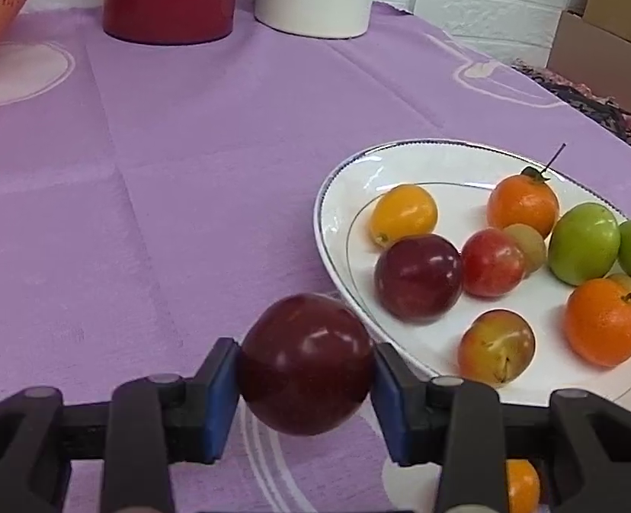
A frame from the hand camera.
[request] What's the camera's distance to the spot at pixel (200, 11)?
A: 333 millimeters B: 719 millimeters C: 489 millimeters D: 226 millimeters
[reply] C
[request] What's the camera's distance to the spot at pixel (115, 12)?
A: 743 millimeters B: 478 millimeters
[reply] B
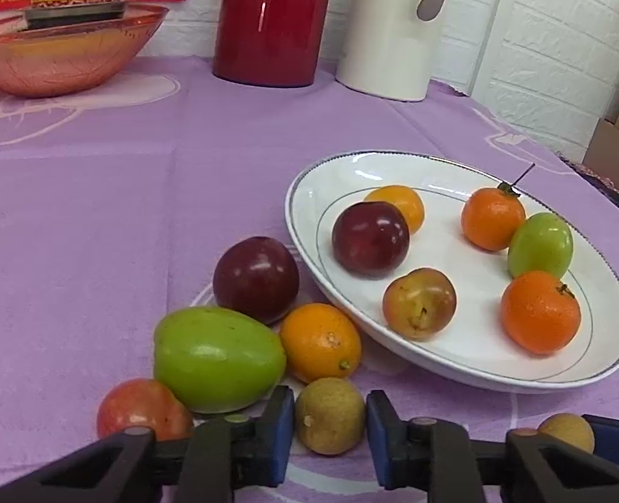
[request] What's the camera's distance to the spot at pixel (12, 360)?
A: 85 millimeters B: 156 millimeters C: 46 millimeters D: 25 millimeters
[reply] B
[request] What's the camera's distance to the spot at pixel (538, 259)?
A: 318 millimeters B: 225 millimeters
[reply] B
